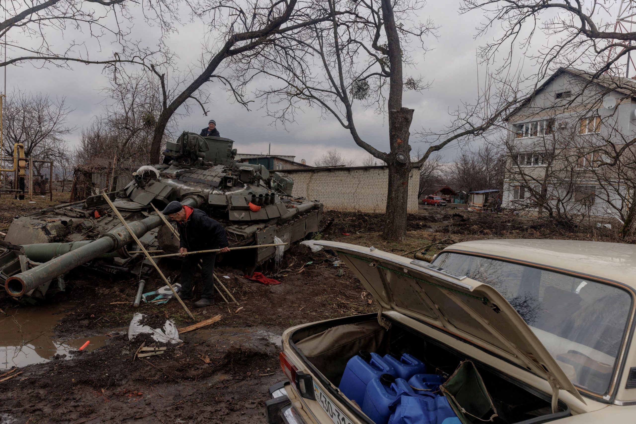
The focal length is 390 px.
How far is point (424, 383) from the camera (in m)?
2.559
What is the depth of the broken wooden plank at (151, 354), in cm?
448.8
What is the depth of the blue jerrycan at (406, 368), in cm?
272.3
